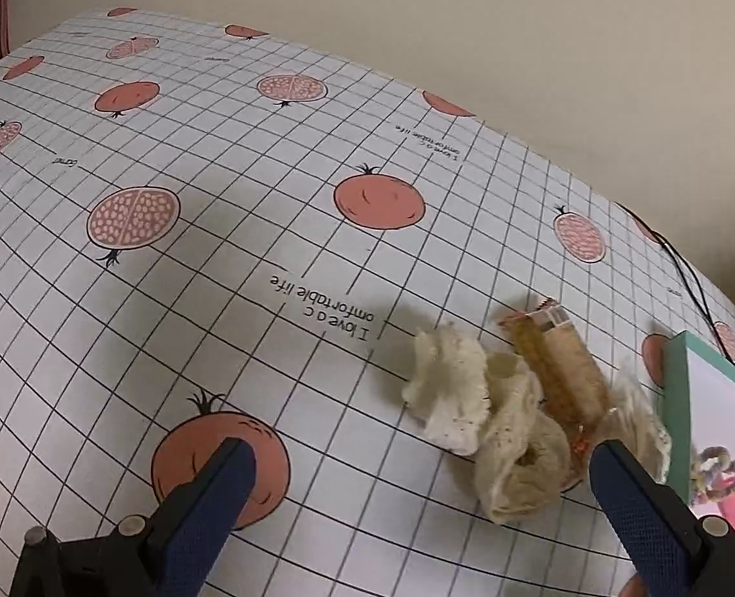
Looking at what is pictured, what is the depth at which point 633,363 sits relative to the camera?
0.889 ft

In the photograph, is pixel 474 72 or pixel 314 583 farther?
pixel 474 72

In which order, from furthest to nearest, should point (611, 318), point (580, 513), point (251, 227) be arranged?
point (611, 318) > point (251, 227) > point (580, 513)

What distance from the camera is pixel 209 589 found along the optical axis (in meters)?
0.137

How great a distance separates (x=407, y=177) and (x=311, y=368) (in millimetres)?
185

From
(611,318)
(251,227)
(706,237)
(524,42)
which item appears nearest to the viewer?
(251,227)

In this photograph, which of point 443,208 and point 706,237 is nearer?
point 443,208

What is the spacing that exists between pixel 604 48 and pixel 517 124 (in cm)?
16.0

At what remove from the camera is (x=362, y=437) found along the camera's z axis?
0.646 feet

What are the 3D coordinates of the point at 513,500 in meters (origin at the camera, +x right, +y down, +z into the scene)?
(0.074, 0.105, 0.176)

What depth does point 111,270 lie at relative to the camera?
8.33 inches

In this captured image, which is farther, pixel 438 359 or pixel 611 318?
pixel 611 318

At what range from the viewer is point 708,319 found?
1.103 ft

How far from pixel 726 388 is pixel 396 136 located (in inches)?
16.84

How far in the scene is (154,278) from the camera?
8.54 inches

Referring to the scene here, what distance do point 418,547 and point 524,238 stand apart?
0.254 m

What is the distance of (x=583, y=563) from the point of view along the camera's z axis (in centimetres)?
17.4

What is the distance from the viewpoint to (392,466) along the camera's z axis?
19.1 cm

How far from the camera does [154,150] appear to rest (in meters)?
0.273

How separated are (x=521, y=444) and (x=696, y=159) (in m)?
0.474

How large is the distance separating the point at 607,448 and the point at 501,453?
84 mm

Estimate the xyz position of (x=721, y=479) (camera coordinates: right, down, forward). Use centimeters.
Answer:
(26.7, 13.6, 18.7)

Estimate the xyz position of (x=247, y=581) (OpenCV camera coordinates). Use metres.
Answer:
(-0.061, 0.128, 0.144)
